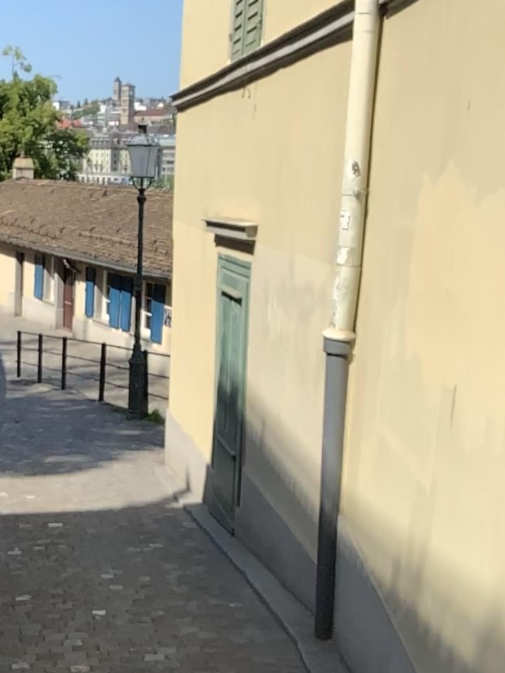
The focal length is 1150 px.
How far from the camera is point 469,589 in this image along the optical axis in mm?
3001

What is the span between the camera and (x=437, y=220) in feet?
11.7

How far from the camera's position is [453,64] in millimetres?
3449

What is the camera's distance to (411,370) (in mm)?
3822

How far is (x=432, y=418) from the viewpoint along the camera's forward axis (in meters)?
3.51
